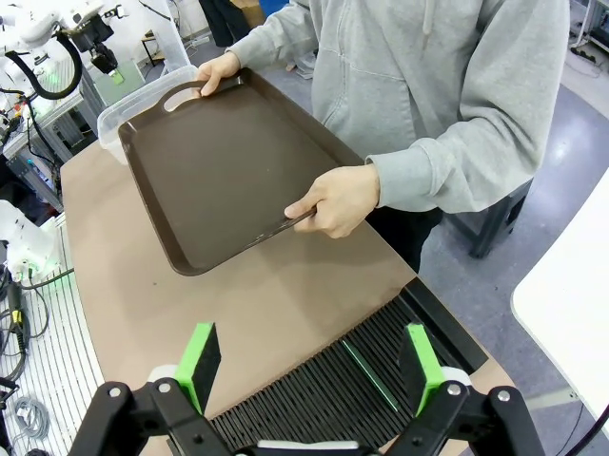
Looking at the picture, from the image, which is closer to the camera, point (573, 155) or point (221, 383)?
point (221, 383)

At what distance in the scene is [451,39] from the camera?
0.363 meters

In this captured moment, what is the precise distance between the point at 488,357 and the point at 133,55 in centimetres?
358.0

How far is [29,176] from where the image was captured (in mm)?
1525

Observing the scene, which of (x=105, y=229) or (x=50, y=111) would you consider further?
(x=50, y=111)

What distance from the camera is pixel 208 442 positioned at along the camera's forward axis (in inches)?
2.84

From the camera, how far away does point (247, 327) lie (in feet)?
1.864

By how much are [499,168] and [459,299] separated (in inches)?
44.26

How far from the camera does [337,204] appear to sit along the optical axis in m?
0.404

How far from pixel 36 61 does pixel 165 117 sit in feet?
7.110

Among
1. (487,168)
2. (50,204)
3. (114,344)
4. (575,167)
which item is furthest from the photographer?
(50,204)

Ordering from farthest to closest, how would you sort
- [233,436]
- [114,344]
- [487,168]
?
[114,344]
[233,436]
[487,168]

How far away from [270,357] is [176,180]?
0.326 meters

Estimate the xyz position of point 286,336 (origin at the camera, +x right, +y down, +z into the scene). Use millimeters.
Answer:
(-30, 163, 551)

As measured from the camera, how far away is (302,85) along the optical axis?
88.68 inches

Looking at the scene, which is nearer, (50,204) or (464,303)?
(464,303)

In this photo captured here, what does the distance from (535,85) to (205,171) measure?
1.605ft

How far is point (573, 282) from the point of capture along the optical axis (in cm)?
51.0

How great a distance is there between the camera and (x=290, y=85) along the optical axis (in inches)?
89.34

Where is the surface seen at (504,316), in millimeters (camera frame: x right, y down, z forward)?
(873, 341, 1287)

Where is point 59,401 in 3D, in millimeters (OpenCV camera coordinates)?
(-637, 423, 648)

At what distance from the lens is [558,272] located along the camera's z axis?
52.7 centimetres

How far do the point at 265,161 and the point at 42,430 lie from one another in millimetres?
894
